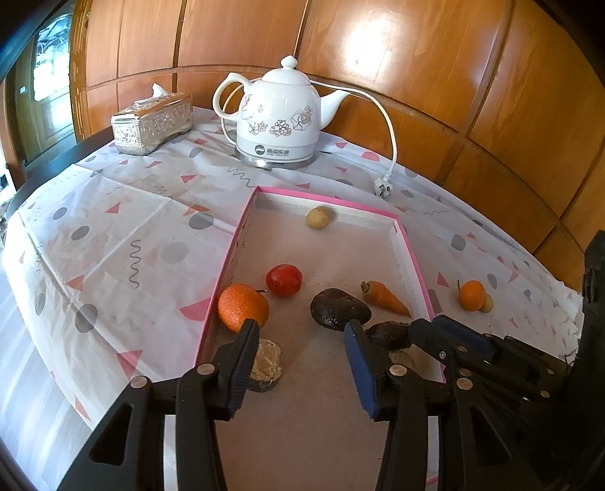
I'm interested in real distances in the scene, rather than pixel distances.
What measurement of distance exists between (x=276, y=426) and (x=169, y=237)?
0.215 m

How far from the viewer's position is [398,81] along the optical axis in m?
0.322

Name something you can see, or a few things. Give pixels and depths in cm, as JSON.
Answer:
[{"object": "orange", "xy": [243, 307], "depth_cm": 15.3}]

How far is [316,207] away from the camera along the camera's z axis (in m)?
0.268

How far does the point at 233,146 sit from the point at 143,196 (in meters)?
0.215

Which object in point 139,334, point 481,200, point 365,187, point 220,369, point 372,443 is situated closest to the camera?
point 220,369

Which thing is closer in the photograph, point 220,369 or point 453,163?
point 220,369

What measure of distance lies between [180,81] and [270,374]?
746 mm

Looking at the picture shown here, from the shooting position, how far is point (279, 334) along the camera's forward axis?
181 millimetres

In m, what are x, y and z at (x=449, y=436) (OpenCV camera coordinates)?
(0.048, 0.056, 0.047)

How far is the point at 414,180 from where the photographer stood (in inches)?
16.44

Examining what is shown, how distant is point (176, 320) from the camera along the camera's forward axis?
17.0 centimetres

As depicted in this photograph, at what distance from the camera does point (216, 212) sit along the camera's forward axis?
0.874 feet

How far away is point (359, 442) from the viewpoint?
13.1 centimetres

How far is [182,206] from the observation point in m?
0.262

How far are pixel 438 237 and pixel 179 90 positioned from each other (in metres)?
0.755

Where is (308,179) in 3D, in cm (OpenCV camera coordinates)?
(1.2, -12.9, 34.0)

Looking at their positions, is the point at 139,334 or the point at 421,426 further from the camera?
the point at 139,334
